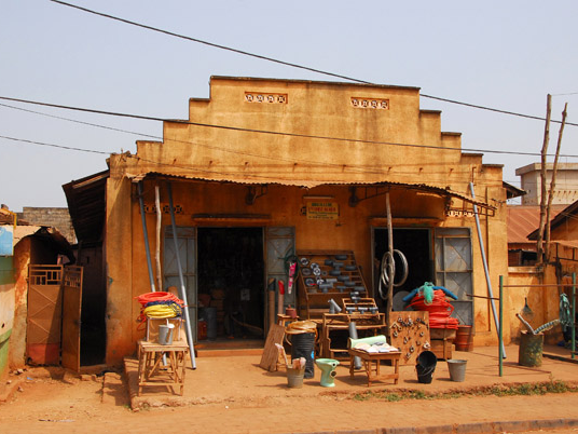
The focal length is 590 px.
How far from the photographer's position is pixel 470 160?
1431cm

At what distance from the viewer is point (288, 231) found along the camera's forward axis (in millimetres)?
13164

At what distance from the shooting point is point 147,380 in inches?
371

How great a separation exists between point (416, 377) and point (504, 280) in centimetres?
510

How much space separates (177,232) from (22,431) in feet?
18.3

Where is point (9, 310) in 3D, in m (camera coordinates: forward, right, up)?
(11.18, -5.31, -1.77)

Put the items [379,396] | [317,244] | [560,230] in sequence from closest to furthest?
[379,396] → [317,244] → [560,230]

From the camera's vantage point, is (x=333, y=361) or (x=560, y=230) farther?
(x=560, y=230)

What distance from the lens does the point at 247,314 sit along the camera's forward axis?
1705cm

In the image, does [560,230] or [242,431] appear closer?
[242,431]

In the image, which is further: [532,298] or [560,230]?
[560,230]

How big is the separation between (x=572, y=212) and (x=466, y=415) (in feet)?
41.2

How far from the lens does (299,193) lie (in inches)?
526

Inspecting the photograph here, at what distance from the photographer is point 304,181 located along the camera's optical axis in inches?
490

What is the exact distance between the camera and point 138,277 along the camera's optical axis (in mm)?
12240

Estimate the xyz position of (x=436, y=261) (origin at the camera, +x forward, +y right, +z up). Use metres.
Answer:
(13.80, 3.45, -1.05)

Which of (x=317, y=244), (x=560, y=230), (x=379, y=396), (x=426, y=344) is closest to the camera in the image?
(x=379, y=396)

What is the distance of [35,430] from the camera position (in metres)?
7.70

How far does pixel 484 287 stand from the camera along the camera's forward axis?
14117 mm

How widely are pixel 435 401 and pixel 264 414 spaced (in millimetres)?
2843

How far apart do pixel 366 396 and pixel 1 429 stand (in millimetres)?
5274

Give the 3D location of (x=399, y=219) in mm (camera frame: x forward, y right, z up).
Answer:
(13667, 2568, -62)

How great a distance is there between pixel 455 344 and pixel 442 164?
4232 mm
